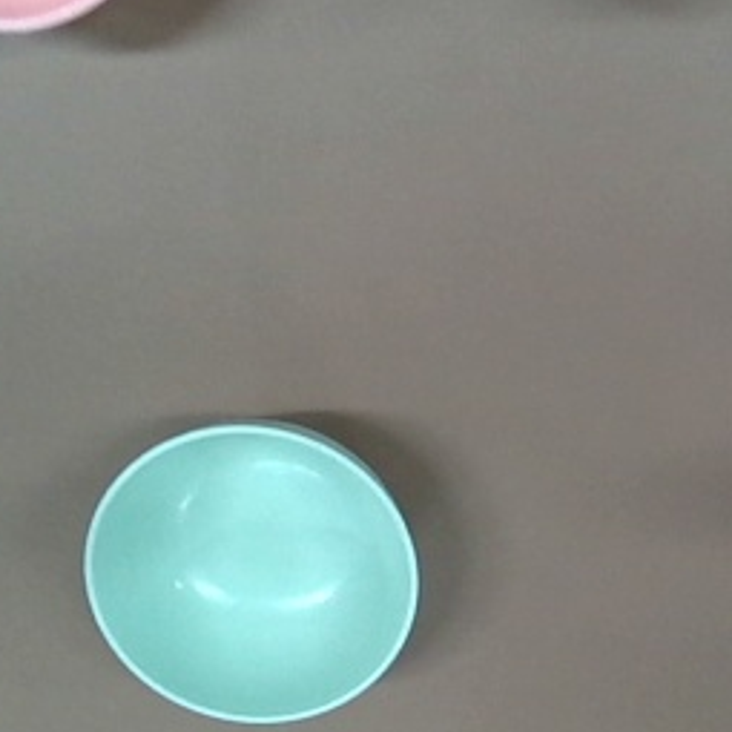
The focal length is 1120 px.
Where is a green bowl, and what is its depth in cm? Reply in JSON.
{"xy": [251, 552], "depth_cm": 50.0}
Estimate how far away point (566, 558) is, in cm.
50.9
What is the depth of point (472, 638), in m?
0.523
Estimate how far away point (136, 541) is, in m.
0.470
